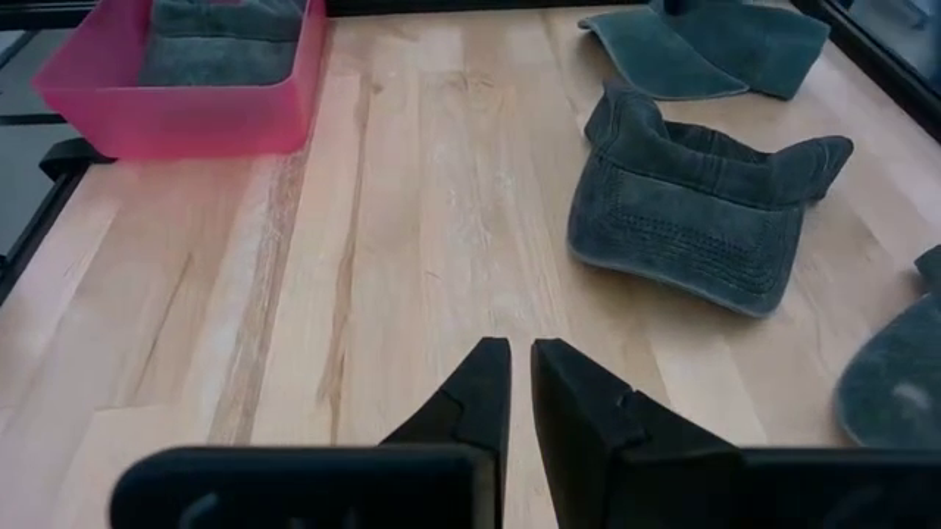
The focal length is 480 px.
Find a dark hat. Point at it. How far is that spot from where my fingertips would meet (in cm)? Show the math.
Where the fingertips would meet: at (518, 347), depth ≈ 10.9 cm
Dark hat: at (691, 203), depth ≈ 29.9 cm
Forward = object depth - fingertip depth = 29.9 - 10.9 = 19.0 cm
Right of the fingertips ≈ 12.8 cm
Down from the fingertips ≈ -5.8 cm
Straight-line distance = √(forward² + right² + down²) = √(19.0² + 12.8² + (-5.8)²) = 23.6 cm
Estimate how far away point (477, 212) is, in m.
0.358
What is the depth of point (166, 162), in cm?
40.0
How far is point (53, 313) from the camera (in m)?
0.307
